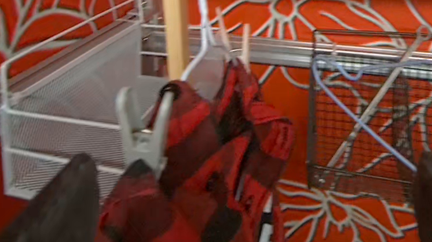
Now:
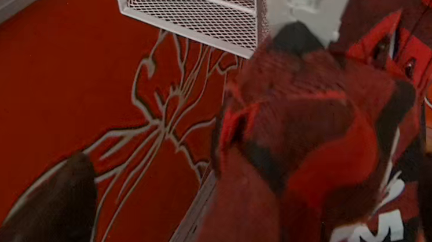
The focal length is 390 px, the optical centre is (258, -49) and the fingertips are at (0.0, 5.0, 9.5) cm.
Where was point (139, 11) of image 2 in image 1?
[24, 188]
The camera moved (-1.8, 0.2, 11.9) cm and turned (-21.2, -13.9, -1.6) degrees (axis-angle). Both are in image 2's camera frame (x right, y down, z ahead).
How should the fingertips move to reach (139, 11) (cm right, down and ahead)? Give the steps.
Same point in image 1: (24, 188)
Lens distortion: small, but non-square pixels can throw off triangulation
Depth ≈ 33.3 cm
Right of the camera ≈ -10.2 cm
Down from the camera ≈ 4.8 cm
From the fingertips = (right, down, depth) - fingertips = (-10.2, 4.8, 33.3) - (0.0, 5.0, 9.5) = (-10.2, -0.2, 23.8) cm
Between the fingers? no
